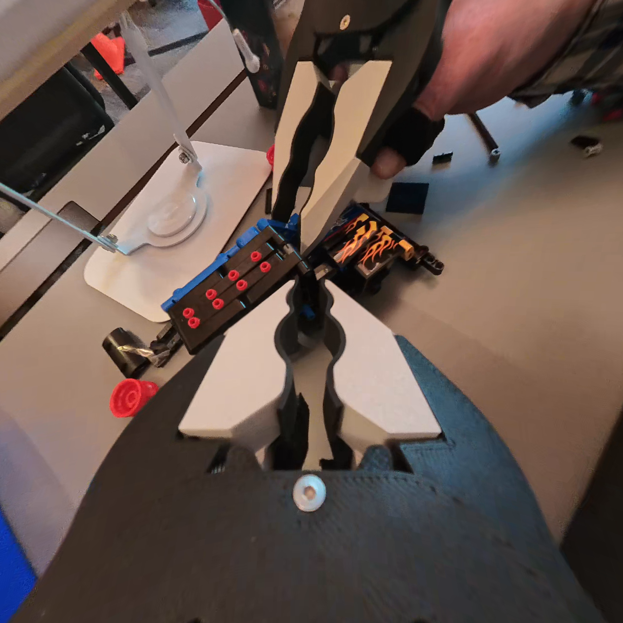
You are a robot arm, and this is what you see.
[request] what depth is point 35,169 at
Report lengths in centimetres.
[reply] I'd say 97.0 centimetres.
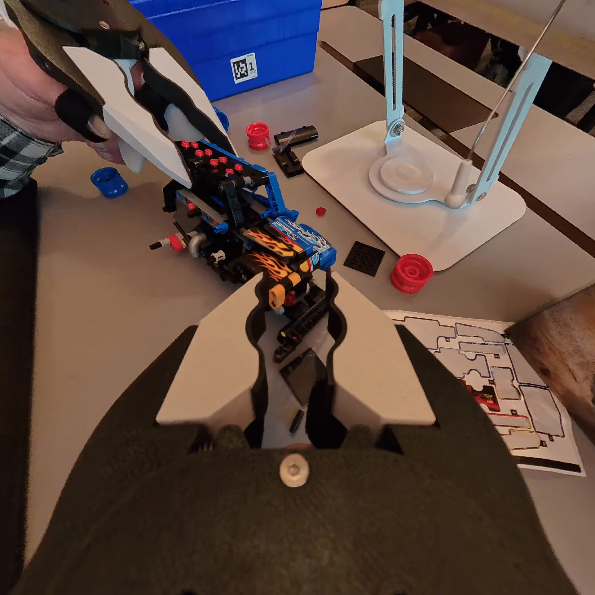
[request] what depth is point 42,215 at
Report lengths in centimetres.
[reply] I'd say 29.4 centimetres.
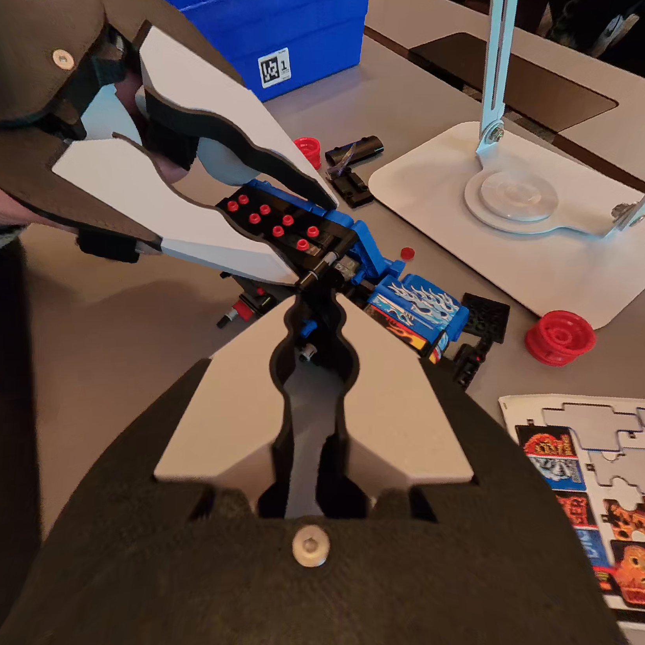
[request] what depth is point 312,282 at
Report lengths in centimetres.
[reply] I'd say 14.7 centimetres.
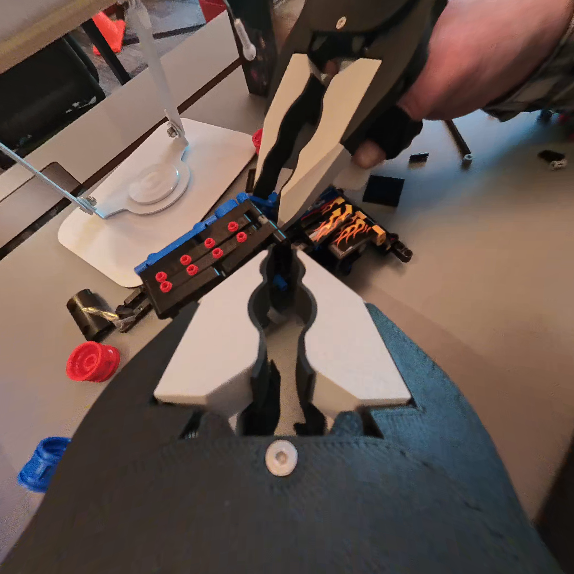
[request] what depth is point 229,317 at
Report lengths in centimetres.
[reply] I'd say 8.8 centimetres.
